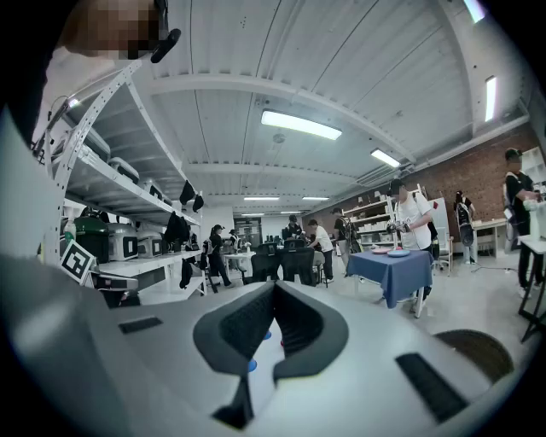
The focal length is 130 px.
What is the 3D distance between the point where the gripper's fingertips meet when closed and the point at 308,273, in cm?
176.5

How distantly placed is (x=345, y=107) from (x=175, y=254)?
289.9cm

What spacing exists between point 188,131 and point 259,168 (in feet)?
5.69

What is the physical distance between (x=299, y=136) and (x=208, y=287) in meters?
3.85

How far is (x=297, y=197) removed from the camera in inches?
204.35

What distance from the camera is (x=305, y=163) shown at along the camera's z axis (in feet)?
10.21

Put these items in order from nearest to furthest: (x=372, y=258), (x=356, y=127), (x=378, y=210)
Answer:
(x=372, y=258) < (x=356, y=127) < (x=378, y=210)

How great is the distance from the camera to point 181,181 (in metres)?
1.26

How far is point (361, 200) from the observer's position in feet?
13.69

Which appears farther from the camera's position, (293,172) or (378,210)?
(378,210)

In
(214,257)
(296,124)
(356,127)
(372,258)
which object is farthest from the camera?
(214,257)

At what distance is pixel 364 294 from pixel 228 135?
3.62 m

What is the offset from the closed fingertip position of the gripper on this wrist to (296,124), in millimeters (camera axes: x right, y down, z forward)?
(269, -1294, 1355)

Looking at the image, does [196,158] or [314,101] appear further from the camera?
[196,158]

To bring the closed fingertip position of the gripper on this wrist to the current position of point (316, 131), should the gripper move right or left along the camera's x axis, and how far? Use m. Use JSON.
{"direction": "right", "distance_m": 0.584}

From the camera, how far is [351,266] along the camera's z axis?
1546 millimetres

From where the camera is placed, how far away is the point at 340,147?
8.016 feet

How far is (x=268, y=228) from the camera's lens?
5.79 m

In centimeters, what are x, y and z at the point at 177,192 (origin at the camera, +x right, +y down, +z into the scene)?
(-139.5, -36.7, 154.1)

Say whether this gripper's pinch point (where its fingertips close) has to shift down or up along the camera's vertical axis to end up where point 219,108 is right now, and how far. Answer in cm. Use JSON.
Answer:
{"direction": "up", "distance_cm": 159.8}

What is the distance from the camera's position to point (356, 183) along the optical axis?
13.103 feet

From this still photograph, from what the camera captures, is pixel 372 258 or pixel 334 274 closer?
pixel 372 258

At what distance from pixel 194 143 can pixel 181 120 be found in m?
0.57

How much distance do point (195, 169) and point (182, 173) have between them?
5.670 ft

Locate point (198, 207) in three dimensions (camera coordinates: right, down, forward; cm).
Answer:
(-110.5, -14.9, 165.2)

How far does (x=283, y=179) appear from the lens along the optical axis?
3934 millimetres

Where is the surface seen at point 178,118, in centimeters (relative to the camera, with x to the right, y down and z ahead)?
(-145.8, -149.6, 134.5)
